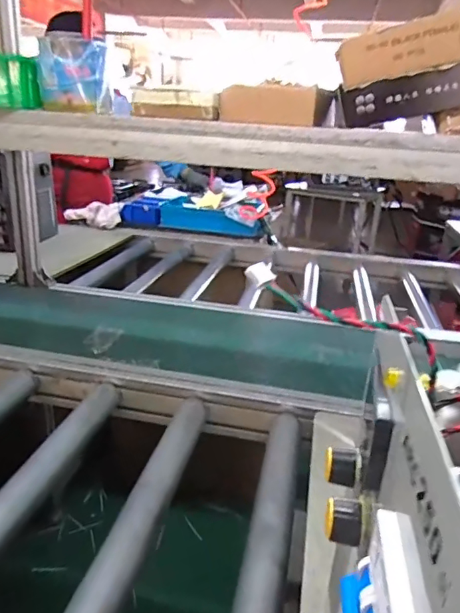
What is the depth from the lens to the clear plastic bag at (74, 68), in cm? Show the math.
Edge pixels: (74, 34), (74, 112)
Physical size across the view ≈ 11.8 cm
Size in pixels = 112 − 34 = 78 px
Focal length ≈ 480 px
Depth = focal length × physical size / size in pixels = 480 × 11.8 / 78 = 72.6 cm
